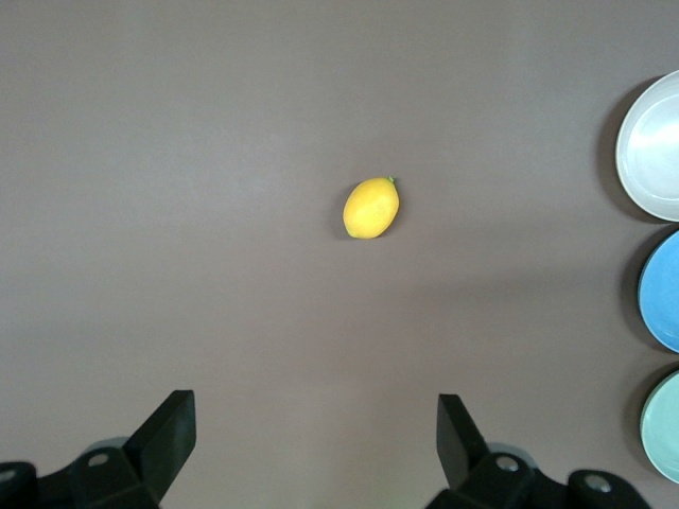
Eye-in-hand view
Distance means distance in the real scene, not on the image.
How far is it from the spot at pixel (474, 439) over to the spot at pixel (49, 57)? Looks like 0.699 metres.
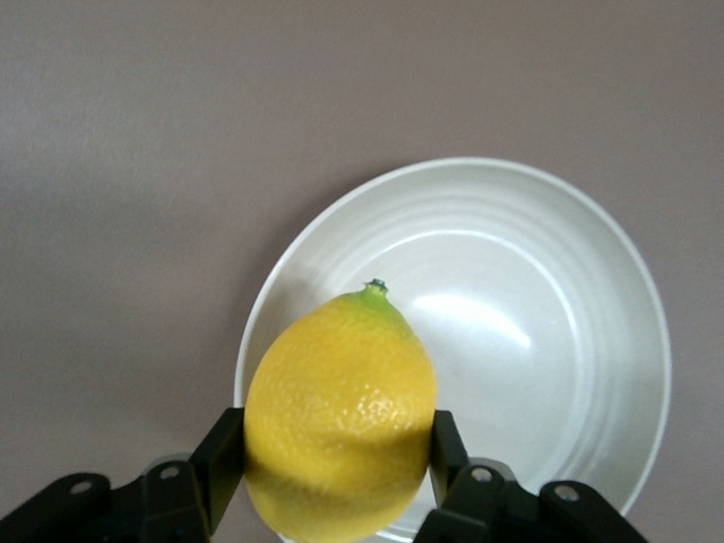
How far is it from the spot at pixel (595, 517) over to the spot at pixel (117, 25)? Looks like 0.237 metres.
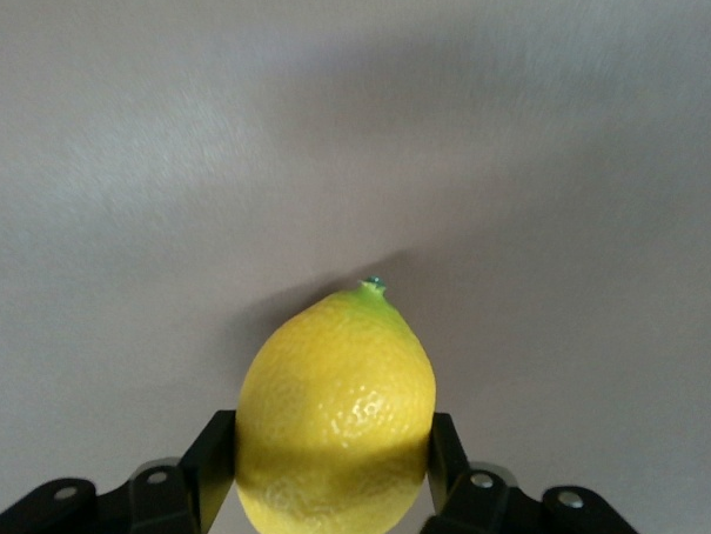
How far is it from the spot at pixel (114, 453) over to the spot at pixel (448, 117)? Looks like 0.189 metres.
